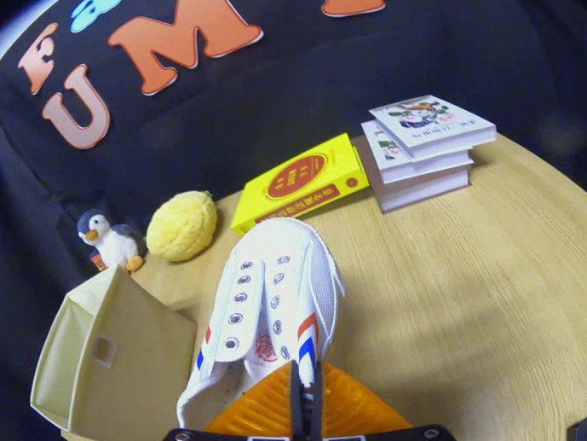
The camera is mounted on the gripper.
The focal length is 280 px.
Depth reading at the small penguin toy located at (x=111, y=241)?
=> That's 25.0 inches.
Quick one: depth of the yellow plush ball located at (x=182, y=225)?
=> It's 20.3 inches away.
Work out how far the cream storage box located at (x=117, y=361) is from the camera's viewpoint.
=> Depth: 8.6 inches.
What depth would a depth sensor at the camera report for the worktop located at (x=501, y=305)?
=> Approximately 8.5 inches.
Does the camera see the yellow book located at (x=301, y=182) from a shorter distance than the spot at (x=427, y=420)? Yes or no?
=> no
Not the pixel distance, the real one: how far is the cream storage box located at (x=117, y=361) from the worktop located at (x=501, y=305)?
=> Just about 16.2 inches.
